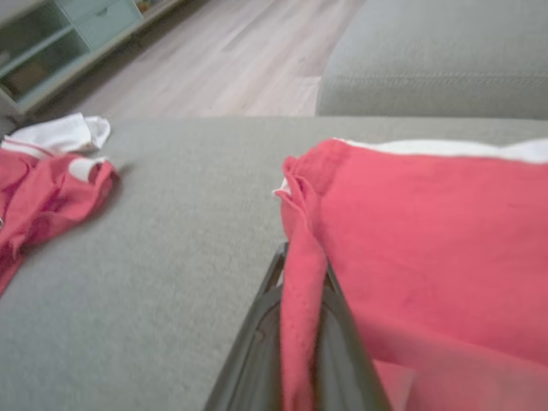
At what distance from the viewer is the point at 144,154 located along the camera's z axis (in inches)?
13.30

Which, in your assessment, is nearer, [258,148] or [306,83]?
[258,148]

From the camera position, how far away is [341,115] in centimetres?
43.9

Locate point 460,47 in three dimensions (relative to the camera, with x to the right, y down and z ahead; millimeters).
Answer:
(227, -193, 334)

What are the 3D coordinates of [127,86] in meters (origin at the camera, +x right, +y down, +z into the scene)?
(-0.848, -0.687, 1.741)

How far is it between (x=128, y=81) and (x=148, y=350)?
6.539 feet

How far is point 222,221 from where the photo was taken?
0.217m

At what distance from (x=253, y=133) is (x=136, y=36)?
2.536m

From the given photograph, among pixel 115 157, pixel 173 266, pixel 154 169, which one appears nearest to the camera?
pixel 173 266

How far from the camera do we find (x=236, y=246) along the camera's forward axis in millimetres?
195

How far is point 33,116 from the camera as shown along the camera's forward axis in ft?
5.938

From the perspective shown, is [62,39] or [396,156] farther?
[62,39]

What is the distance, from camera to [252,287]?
0.169m

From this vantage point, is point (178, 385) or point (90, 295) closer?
point (178, 385)

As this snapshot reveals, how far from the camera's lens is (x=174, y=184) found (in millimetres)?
274

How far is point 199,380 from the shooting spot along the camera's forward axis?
5.64 inches

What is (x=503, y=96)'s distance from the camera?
1.020 ft

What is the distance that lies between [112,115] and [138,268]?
1.581 meters

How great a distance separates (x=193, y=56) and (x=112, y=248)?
1.735 metres

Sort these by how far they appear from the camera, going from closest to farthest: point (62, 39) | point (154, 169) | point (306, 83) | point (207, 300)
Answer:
point (207, 300) → point (154, 169) → point (306, 83) → point (62, 39)

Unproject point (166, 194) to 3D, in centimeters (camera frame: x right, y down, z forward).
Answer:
(-9.8, -1.0, 26.7)

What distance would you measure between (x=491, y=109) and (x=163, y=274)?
39.5 cm

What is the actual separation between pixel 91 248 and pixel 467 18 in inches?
19.64
